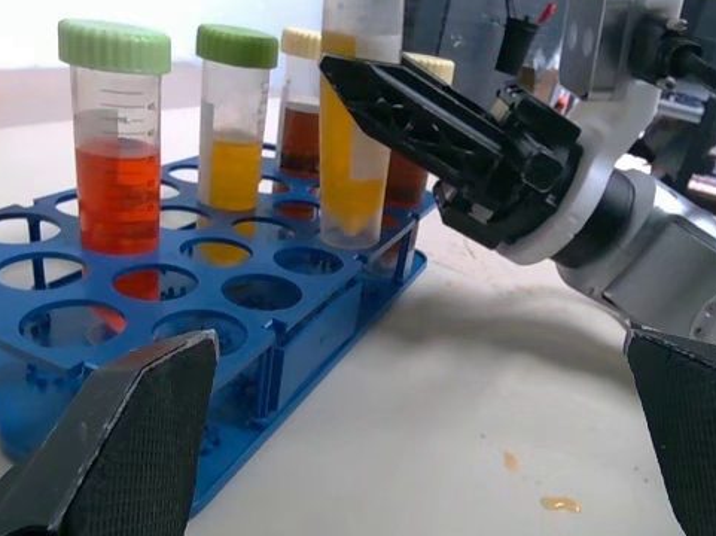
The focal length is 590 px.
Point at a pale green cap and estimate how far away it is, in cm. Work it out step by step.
Location: (88, 43)
Endpoints: (58, 39), (170, 54)
Size in pixels = √((170 − 58)² + (54 − 39)²) = 113 px
Physical size ≈ 3.4 cm
Depth = focal length × physical size ÷ size in pixels = 590 × 3.4 ÷ 113 = 17.8 cm
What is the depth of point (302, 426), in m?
0.218
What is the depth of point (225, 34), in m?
0.238
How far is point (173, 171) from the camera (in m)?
0.309
